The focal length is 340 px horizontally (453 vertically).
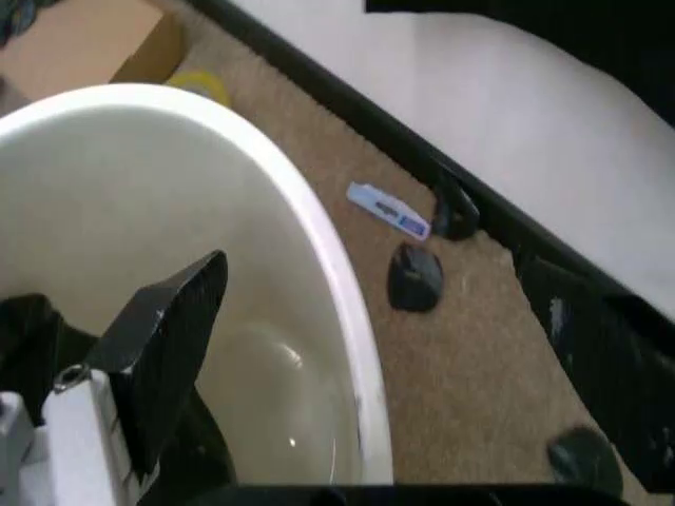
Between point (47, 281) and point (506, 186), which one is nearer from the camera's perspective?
point (47, 281)

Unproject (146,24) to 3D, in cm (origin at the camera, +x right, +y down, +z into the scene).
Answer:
(-25.5, -23.5, 46.0)

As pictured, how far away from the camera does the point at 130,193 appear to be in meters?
0.19

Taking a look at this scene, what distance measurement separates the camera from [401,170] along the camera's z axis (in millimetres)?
429

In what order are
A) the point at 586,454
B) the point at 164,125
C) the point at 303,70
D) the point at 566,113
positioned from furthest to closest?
the point at 303,70 > the point at 586,454 > the point at 566,113 > the point at 164,125

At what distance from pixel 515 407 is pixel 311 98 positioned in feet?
1.22

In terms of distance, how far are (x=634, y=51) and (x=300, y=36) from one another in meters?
0.33

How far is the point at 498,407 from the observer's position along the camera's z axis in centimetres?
35.7

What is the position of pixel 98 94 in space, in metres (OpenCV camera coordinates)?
(-0.110, -0.057, 0.159)

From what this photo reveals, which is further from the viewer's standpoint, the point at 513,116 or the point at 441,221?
the point at 441,221

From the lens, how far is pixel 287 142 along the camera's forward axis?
45.7 cm

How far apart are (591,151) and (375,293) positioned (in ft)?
0.74

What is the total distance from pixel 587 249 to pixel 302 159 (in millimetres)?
323

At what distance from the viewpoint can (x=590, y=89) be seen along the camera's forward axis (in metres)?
0.23

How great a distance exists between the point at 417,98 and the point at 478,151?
74 millimetres

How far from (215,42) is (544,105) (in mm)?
446

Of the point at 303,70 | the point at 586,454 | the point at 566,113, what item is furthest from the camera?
the point at 303,70

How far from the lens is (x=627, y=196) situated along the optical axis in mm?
262

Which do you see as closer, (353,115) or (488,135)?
(488,135)

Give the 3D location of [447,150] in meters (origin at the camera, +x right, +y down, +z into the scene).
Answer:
(0.124, -0.087, 0.374)

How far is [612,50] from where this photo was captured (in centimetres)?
18.9

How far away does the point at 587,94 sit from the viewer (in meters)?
0.23

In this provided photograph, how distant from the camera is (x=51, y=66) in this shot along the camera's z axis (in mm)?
455
